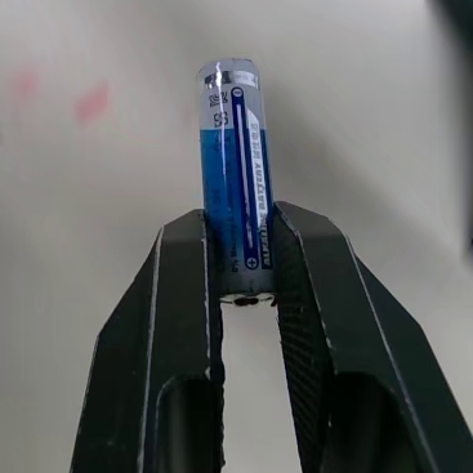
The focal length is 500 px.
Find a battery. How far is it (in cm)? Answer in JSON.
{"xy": [233, 163], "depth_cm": 9.5}
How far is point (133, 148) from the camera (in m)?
0.141
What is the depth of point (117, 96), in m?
0.145
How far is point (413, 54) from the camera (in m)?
0.166
